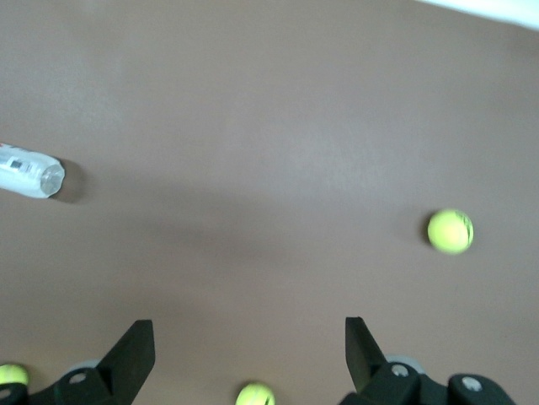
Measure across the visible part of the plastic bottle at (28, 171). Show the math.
Physical size ~ 7.3 cm
Opposite edges: (23, 194), (34, 152)
Size in pixels = sqrt((34 - 23)**2 + (194 - 152)**2) = 43 px
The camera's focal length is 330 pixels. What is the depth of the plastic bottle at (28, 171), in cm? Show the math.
Depth = focal length * physical size / size in pixels = 330 * 7.3 / 43 = 56.0 cm
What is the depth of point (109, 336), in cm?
61.5
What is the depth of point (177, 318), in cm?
60.6
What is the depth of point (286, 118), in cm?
56.5
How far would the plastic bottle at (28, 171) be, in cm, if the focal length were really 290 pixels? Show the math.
Depth = focal length * physical size / size in pixels = 290 * 7.3 / 43 = 49.2 cm
